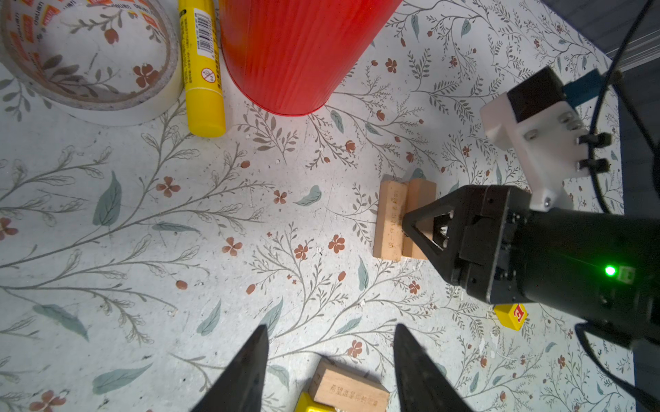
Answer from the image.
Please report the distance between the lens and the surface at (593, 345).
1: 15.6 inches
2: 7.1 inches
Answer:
1
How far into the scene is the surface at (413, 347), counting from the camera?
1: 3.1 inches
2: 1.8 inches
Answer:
1
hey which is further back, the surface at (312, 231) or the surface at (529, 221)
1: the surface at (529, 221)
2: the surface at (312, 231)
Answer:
2
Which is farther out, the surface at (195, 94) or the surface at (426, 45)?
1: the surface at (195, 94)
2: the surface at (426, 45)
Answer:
2
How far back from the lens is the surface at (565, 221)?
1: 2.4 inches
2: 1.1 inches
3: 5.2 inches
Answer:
3
